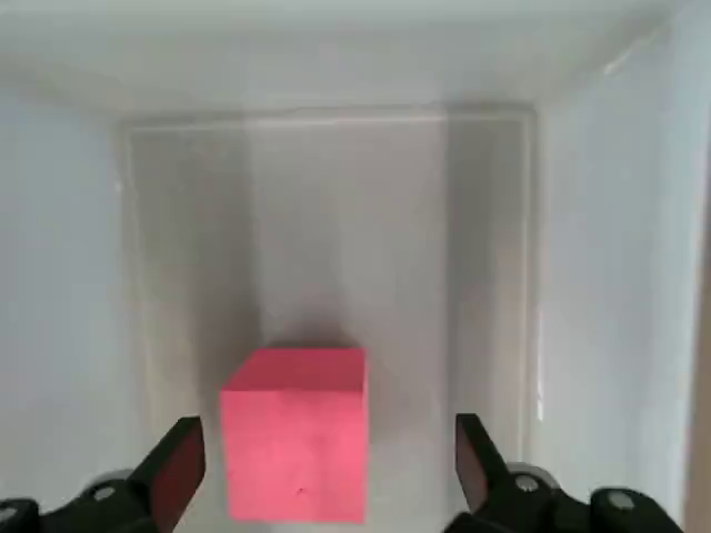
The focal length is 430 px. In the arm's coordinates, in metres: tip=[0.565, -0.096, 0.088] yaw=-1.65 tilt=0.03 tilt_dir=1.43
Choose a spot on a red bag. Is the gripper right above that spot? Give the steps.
Red bag: at (297, 431)
Where the gripper would land: (336, 402)
Offset right in the picture ≈ -0.016 m
Offset up in the picture ≈ -0.012 m
Picture right, in the arm's axes = (cos(yaw), sin(yaw)) = (cos(-1.65), sin(-1.65)) = (-0.079, -0.997)
Picture up, in the arm's axes = (-sin(yaw), cos(yaw)) = (0.997, -0.079)
Move = offset right × picture right + offset up × picture up = -0.016 × (-0.079, -0.997) + (-0.012) × (0.997, -0.079) = (-0.011, 0.017) m
Target = tip + move = (0.565, -0.096) + (-0.011, 0.017) = (0.554, -0.079) m
Length of the move = √((-0.011)² + 0.017²) = 0.02025 m
Lined up (within 0.02 m)? 0.02025 ≥ 0.02, so no
